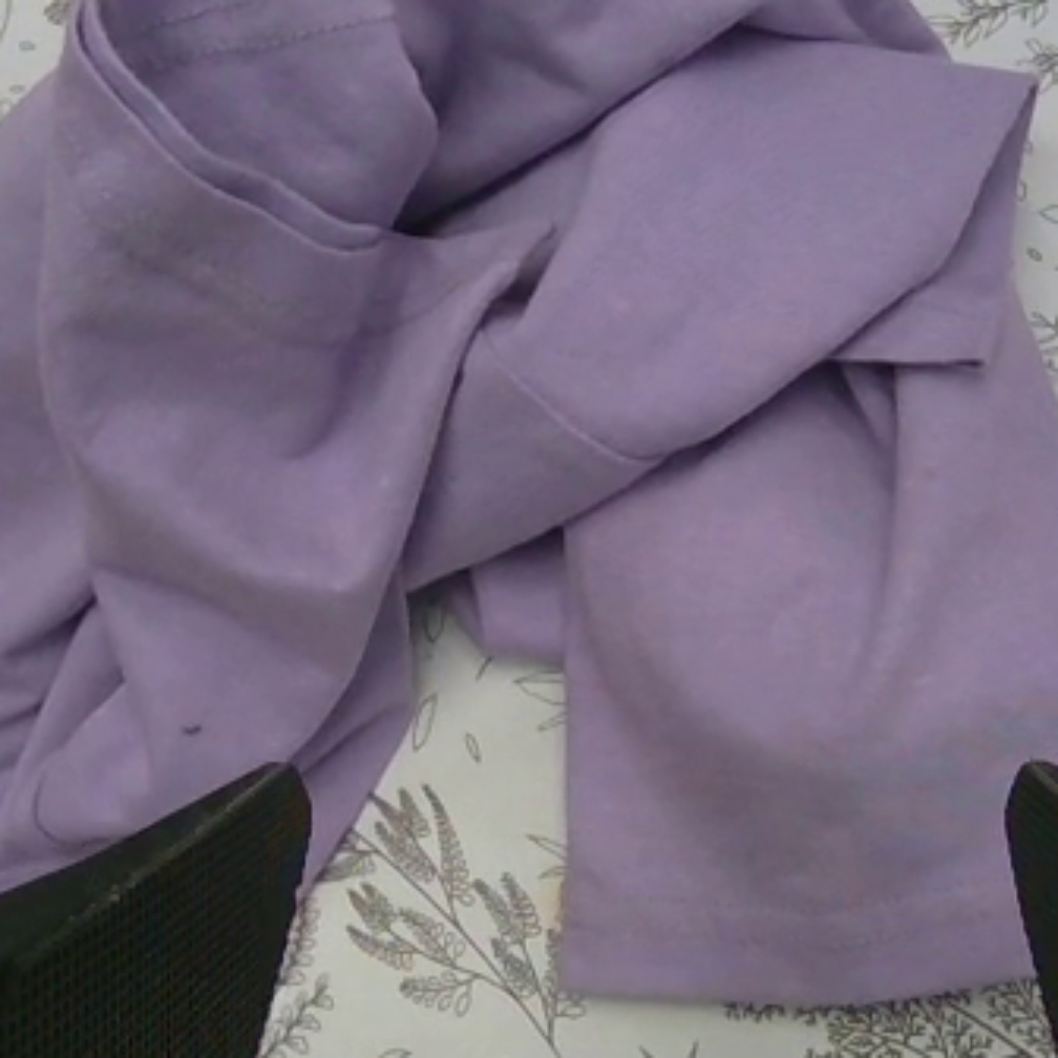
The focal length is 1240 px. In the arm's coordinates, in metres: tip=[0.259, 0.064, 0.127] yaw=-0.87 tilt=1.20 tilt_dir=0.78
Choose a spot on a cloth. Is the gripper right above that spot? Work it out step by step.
Cloth: pixel (514, 234)
Where the gripper would land: (765, 889)
Offset right in the image ≈ -0.040 m
Offset up in the image ≈ 0.120 m
Image right, in the arm's axes = (cos(yaw), sin(yaw)) = (cos(-0.87), sin(-0.87)) = (0.645, -0.764)
Image up, in the arm's axes = (-sin(yaw), cos(yaw)) = (0.764, 0.645)
Move = offset right × image right + offset up × image up = -0.040 × (0.645, -0.764) + 0.120 × (0.764, 0.645) = (0.066, 0.108) m
Target = tip + move = (0.259, 0.064) + (0.066, 0.108) = (0.325, 0.172) m
Length of the move = √(0.066² + 0.108²) = 0.127 m
Lined up (within 0.02 m)? 0.127 ≥ 0.02, so no
